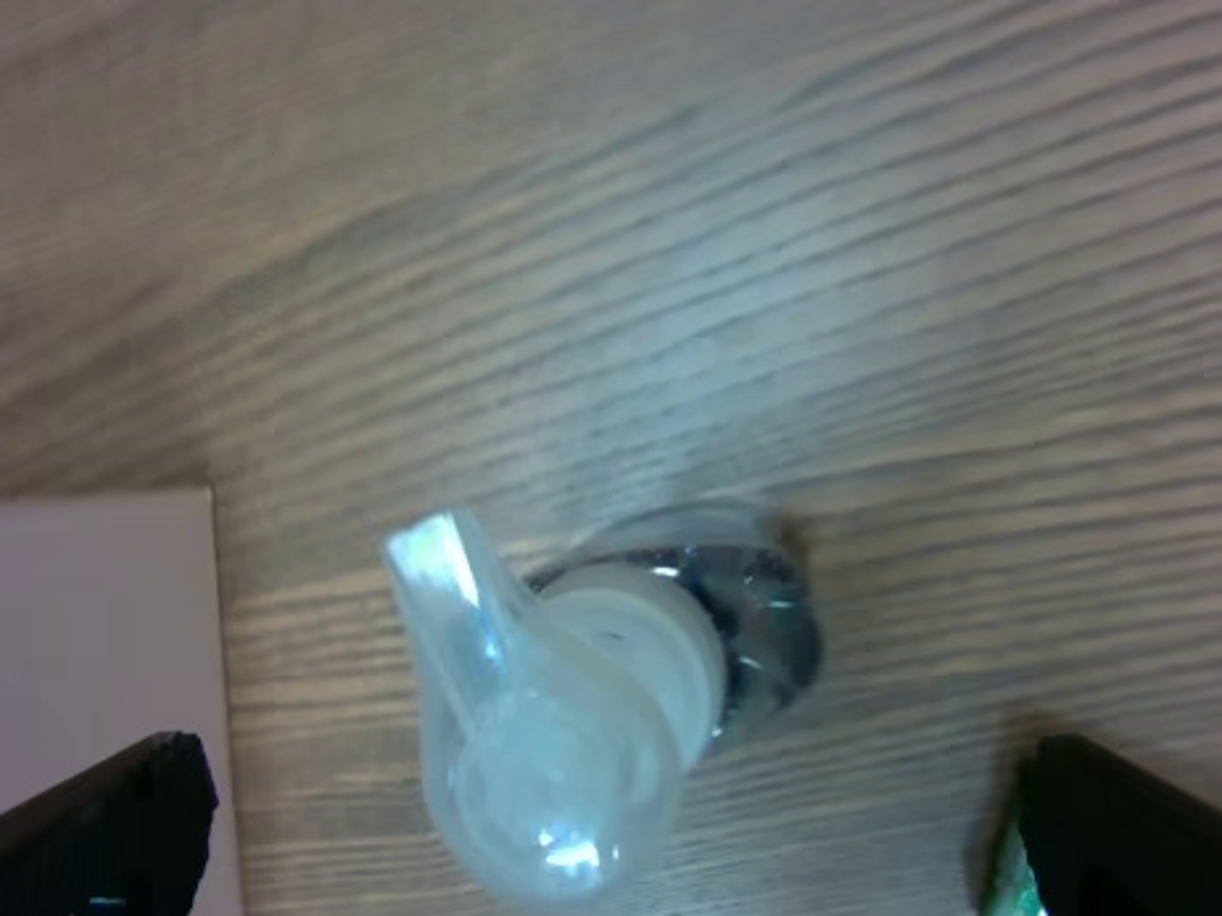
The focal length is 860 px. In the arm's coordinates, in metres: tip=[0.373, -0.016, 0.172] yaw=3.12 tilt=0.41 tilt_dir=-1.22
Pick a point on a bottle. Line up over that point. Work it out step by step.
Bottle: at (603, 669)
Where the gripper would land: (629, 721)
Gap right in the picture: about -0.005 m
Gap up in the picture: about 0.006 m
Picture right, in the arm's axes = (cos(yaw), sin(yaw)) = (cos(3.12), sin(3.12)) = (-1.000, 0.022)
Picture up, in the arm's axes = (-sin(yaw), cos(yaw)) = (-0.022, -1.000)
Move = gap right * picture right + gap up * picture up = -0.005 * (-1.000, 0.022) + 0.006 * (-0.022, -1.000) = (0.005, -0.006) m
Goal = tip + move = (0.373, -0.016) + (0.005, -0.006) = (0.378, -0.022) m
Distance to move = sqrt(0.005^2 + (-0.006)^2) = 0.008 m
Already lined up (within 0.02 m)? 0.008 < 0.02, so yes
